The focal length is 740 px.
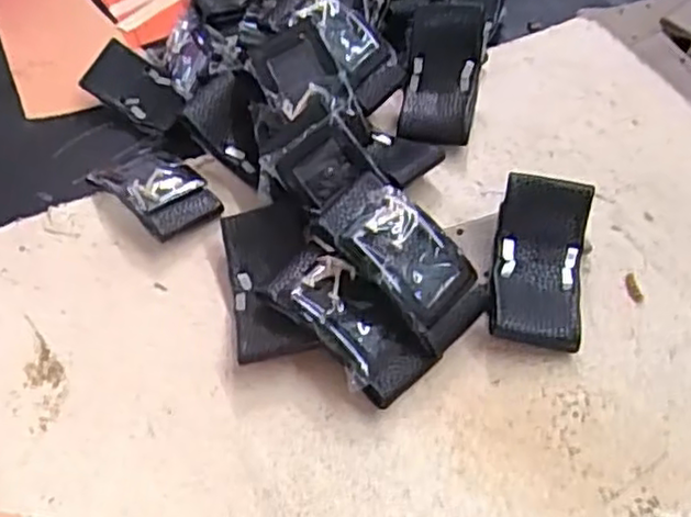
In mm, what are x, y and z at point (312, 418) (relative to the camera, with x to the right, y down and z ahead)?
(-10, 50, 230)

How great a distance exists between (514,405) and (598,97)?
15.1cm

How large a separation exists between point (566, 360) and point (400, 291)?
6.0cm

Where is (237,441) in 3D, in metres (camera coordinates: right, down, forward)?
(-0.033, 0.057, 0.227)

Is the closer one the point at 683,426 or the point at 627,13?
the point at 683,426

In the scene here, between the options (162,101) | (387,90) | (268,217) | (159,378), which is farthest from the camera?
(162,101)

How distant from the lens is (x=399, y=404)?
230mm

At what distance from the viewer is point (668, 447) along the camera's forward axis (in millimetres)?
220

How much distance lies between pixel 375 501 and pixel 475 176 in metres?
0.13

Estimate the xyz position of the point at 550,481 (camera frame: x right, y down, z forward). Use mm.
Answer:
(60, 65, 215)

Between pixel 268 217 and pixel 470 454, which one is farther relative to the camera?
pixel 268 217

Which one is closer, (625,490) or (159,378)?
(625,490)

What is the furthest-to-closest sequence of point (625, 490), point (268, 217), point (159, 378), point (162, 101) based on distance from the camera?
1. point (162, 101)
2. point (268, 217)
3. point (159, 378)
4. point (625, 490)

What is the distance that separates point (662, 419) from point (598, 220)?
0.257ft

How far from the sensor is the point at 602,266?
0.860 ft

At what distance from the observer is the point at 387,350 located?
23.3 centimetres

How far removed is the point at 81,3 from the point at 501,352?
0.31 metres

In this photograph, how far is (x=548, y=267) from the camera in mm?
249

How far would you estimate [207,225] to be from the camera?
0.907 feet

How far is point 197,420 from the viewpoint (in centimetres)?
23.2

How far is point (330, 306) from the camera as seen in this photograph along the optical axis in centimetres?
23.3

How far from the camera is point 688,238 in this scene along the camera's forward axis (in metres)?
0.27

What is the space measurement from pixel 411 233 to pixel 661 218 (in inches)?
4.08
